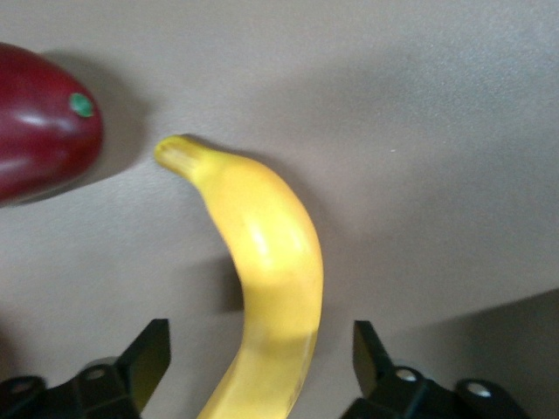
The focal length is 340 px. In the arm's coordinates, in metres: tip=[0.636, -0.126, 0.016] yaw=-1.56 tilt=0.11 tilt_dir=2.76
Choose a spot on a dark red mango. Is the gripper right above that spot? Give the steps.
Dark red mango: pixel (39, 131)
Where the gripper would land: (261, 341)
Offset right in the image: about -0.076 m
Offset up in the image: about 0.100 m
Image right, in the arm's axes = (cos(yaw), sin(yaw)) = (cos(-1.56), sin(-1.56)) = (0.011, -1.000)
Image up, in the arm's axes = (-sin(yaw), cos(yaw)) = (1.000, 0.011)
Move = offset right * image right + offset up * image up = -0.076 * (0.011, -1.000) + 0.100 * (1.000, 0.011) = (0.099, 0.077) m
New position = tip + move = (0.636, -0.126) + (0.099, 0.077) = (0.735, -0.049) m
Length of the move = sqrt(0.099^2 + 0.077^2) = 0.125 m
Lined up (within 0.02 m)? 0.125 >= 0.02, so no
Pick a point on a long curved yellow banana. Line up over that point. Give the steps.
Long curved yellow banana: pixel (266, 253)
Where the gripper would land: (261, 341)
Offset right in the image: about 0.006 m
Offset up in the image: about 0.049 m
Image right, in the arm's axes = (cos(yaw), sin(yaw)) = (cos(-1.56), sin(-1.56)) = (0.011, -1.000)
Image up, in the arm's axes = (-sin(yaw), cos(yaw)) = (1.000, 0.011)
Move = offset right * image right + offset up * image up = 0.006 * (0.011, -1.000) + 0.049 * (1.000, 0.011) = (0.049, -0.005) m
New position = tip + move = (0.636, -0.126) + (0.049, -0.005) = (0.685, -0.131) m
Length of the move = sqrt(0.049^2 + (-0.005)^2) = 0.049 m
Lined up to begin with (within 0.02 m)? 0.049 >= 0.02, so no
